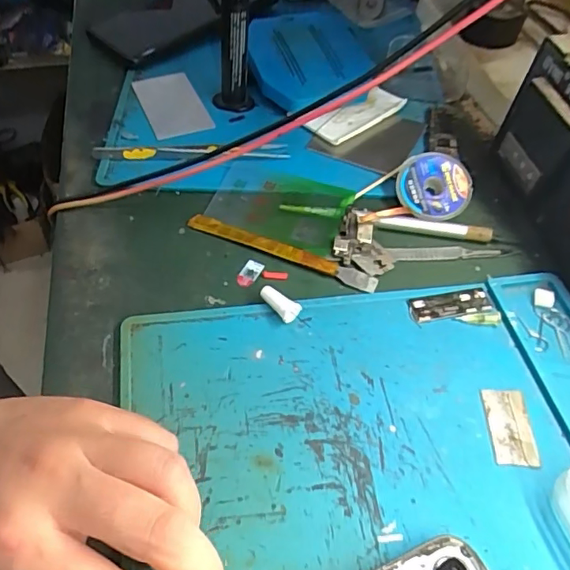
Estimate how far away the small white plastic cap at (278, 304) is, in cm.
28.3
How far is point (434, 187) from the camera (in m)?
0.319
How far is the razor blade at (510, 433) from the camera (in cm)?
24.2
